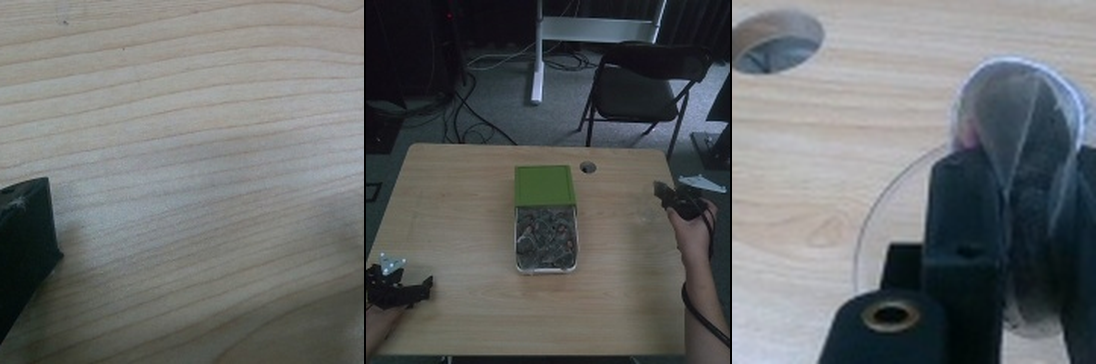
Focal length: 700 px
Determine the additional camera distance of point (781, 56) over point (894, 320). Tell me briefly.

The depth of point (781, 56) exceeds that of point (894, 320) by 28.6 centimetres.

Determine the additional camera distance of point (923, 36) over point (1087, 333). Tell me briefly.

The depth of point (923, 36) exceeds that of point (1087, 333) by 25.0 centimetres.

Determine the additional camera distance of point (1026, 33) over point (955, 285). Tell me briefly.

The depth of point (1026, 33) exceeds that of point (955, 285) by 25.1 centimetres.

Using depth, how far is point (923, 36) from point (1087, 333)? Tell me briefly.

The real-world distance between point (923, 36) and point (1087, 333) is approximately 26.6 centimetres.

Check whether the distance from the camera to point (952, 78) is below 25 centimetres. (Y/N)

N.

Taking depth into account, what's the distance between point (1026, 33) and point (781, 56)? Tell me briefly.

The actual distance between point (1026, 33) and point (781, 56) is close to 12.5 centimetres.

